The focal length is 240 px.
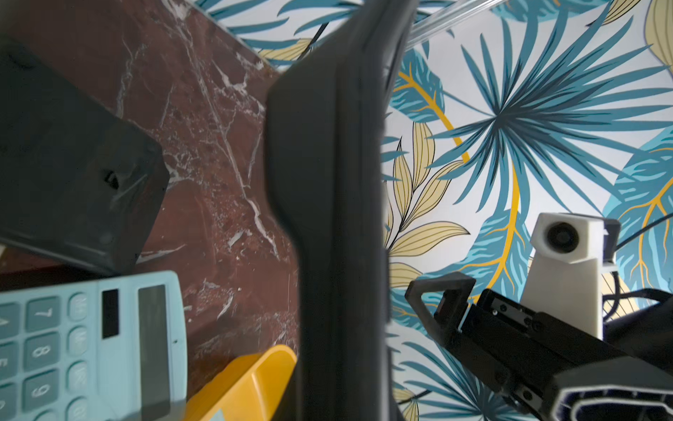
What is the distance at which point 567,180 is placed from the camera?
0.525 metres

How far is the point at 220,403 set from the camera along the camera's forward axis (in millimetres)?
206

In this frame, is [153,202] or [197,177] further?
[197,177]

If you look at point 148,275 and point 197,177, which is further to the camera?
point 197,177

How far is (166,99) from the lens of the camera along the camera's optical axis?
0.293 m

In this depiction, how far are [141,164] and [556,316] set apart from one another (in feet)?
1.188

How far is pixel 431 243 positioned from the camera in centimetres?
64.4

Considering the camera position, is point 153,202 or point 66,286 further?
point 153,202

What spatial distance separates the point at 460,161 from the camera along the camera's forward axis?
604 mm

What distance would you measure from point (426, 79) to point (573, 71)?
0.299 metres

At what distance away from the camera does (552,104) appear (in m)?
0.529

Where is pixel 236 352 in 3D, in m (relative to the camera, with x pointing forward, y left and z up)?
(0.305, 0.128, -0.171)

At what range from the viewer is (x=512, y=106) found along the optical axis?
55.8 centimetres

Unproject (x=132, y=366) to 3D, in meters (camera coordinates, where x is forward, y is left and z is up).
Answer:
(0.186, 0.161, -0.115)

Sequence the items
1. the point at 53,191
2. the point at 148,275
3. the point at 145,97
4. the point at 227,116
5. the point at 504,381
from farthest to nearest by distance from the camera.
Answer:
1. the point at 227,116
2. the point at 145,97
3. the point at 148,275
4. the point at 504,381
5. the point at 53,191

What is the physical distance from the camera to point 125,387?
181 millimetres

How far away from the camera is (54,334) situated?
157 mm

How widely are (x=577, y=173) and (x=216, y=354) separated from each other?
0.743 m

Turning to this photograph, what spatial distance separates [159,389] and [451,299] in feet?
0.852

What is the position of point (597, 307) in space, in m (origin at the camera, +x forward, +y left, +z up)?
(0.165, -0.181, -0.063)

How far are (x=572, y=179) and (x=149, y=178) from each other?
754mm

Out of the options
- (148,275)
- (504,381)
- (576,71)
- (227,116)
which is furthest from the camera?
(576,71)

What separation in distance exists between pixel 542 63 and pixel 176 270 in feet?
2.575
